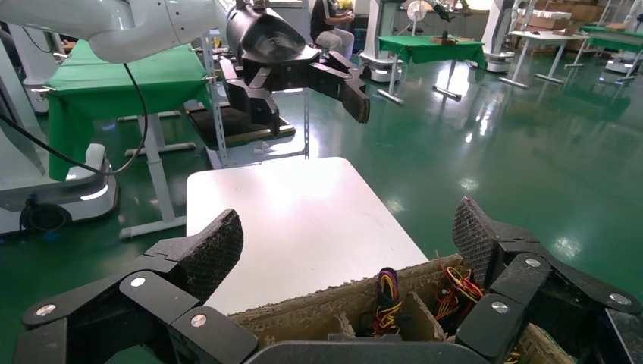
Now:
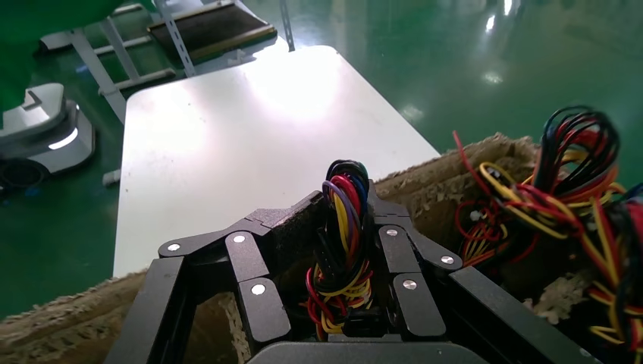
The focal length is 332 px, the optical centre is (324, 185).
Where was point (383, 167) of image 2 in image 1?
[383, 258]
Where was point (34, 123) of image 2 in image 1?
[76, 177]
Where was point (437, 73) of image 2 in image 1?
[421, 179]
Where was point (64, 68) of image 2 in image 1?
[95, 128]
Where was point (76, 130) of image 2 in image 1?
[106, 186]
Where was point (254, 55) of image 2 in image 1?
[274, 147]
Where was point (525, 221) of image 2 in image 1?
[464, 295]
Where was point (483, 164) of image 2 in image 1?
[448, 267]
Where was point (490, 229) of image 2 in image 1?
[451, 299]
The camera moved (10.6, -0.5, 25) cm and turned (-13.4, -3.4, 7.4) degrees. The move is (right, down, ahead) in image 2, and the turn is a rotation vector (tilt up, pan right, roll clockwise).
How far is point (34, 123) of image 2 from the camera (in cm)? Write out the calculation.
In image 1: (76, 177)
Lens distortion: small
Corrected for the turn = (76, 177) rotated by (13.4, 3.4, -7.4) degrees = (97, 130)
Disparity in x = 97 - 34 = 63 px
Pixels from centre = 97 - 324 = -227 px
Depth = (focal length * move right - pixels from centre * move ahead) / disparity = (332 * 10.6 - (-227) * 25) / 63 = (3519.2 - (-5675)) / 63 = 9194.2 / 63 = 145.9 cm
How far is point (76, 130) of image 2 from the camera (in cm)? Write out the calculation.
In image 1: (106, 186)
Lens distortion: small
Corrected for the turn = (106, 186) rotated by (13.4, 3.4, -7.4) degrees = (127, 135)
Disparity in x = 127 - 76 = 51 px
Pixels from centre = 127 - 324 = -197 px
Depth = (focal length * move right - pixels from centre * move ahead) / disparity = (332 * 10.6 - (-197) * 25) / 51 = (3519.2 - (-4925)) / 51 = 8444.2 / 51 = 165.6 cm
